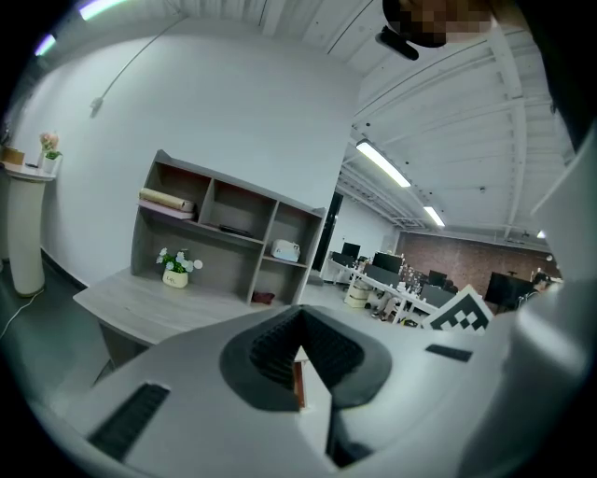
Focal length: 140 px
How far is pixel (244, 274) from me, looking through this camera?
I'd estimate 719 mm.
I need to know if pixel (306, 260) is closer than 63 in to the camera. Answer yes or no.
yes
